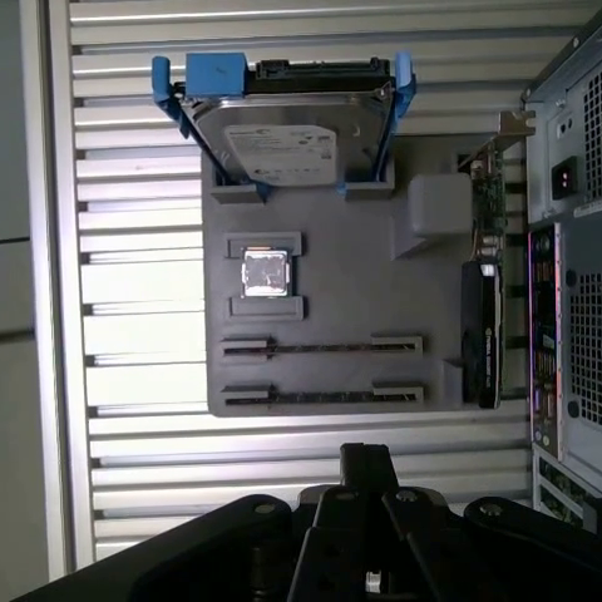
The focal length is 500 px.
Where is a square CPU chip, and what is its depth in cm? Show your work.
Location: (267, 266)
Endpoints: (266, 248), (266, 296)
Apparent size = 296 - 248 = 48 px
Actual size ~ 3.4 cm
Distance from the camera = focal length * actual size / apparent size = 500 * 3.4 / 48 = 35.4 cm
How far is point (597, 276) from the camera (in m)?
0.278
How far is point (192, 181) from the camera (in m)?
0.376
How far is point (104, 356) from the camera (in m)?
0.380
